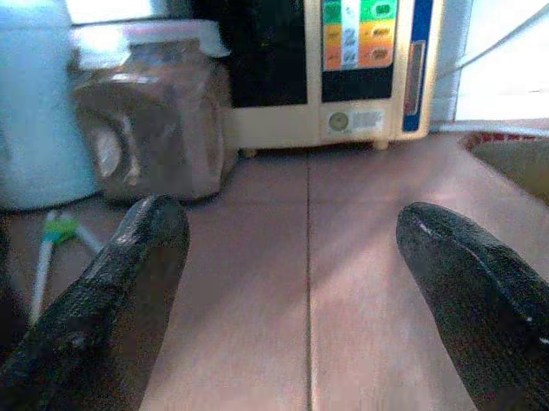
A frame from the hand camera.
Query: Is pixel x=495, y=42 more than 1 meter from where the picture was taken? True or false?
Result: false
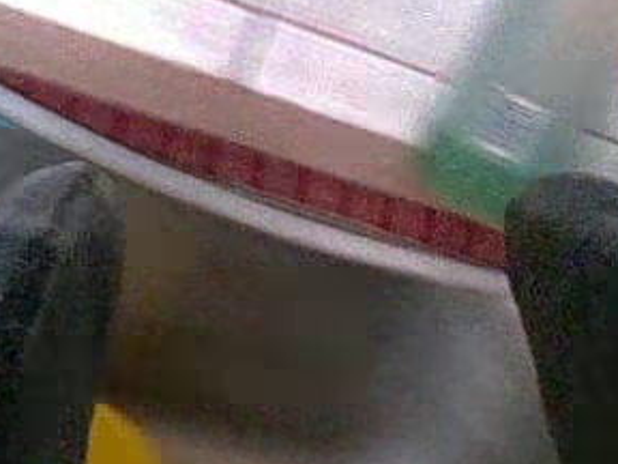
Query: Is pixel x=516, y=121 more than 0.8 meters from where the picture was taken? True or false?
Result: false
